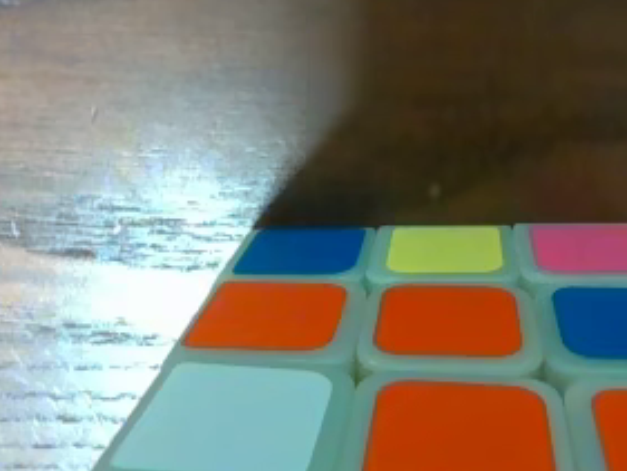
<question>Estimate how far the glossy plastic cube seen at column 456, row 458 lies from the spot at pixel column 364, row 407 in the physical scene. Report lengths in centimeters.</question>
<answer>1.0</answer>
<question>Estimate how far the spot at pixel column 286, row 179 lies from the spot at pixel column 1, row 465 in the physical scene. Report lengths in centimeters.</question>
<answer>7.4</answer>
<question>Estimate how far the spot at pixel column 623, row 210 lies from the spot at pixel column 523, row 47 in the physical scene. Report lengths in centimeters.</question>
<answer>2.6</answer>
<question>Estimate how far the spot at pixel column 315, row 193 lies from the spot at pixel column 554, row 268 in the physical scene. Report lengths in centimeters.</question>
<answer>3.5</answer>
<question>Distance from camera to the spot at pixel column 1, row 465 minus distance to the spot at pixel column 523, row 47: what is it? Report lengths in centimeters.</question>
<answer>4.1</answer>
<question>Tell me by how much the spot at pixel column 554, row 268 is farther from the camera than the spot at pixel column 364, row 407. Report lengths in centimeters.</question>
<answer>2.0</answer>
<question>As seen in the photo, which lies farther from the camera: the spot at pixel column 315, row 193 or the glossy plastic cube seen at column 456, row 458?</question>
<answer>spot at pixel column 315, row 193</answer>
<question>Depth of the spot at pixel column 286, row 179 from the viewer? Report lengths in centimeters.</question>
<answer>10.2</answer>
